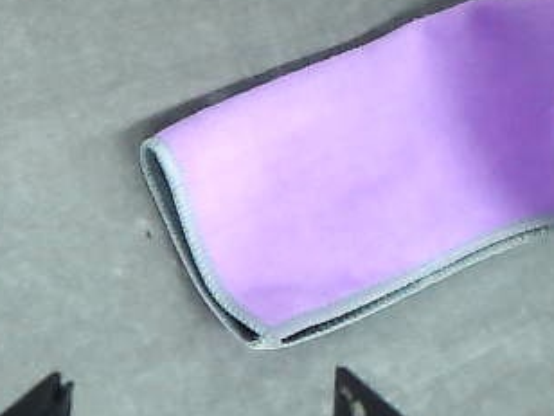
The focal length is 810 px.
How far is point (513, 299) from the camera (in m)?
0.41
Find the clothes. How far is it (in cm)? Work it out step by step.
Location: (393, 170)
Endpoints: (375, 39), (469, 261)
Apparent span = sqrt((469 - 375)^2 + (261 - 39)^2) = 241 px
Actual span: about 11.5 cm
Depth = focal length * actual span / apparent span = 810 * 11.5 / 241 = 38.7 cm
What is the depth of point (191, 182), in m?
0.34
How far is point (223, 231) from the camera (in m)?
0.34
